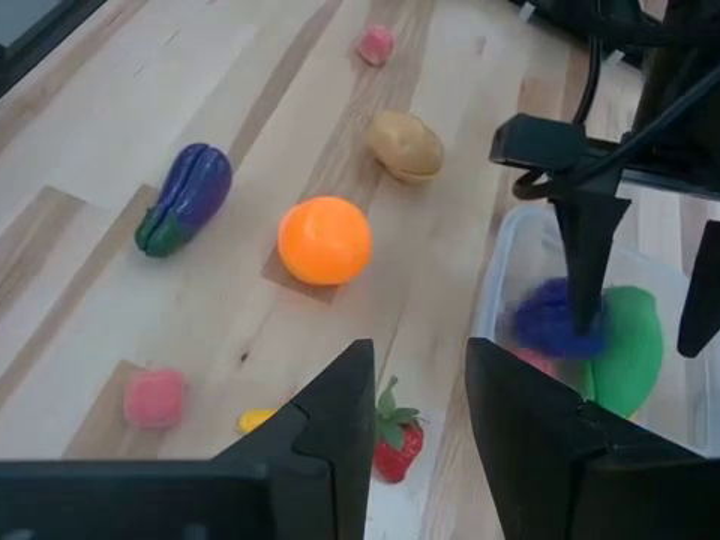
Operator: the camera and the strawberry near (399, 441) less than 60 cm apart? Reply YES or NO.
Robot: YES
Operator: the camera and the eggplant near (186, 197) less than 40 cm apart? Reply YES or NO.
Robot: YES
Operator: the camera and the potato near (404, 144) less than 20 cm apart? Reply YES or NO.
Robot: NO
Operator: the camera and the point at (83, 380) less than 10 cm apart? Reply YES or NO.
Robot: NO
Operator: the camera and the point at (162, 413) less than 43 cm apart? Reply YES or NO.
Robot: YES
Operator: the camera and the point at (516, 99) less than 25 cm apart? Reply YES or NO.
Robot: NO
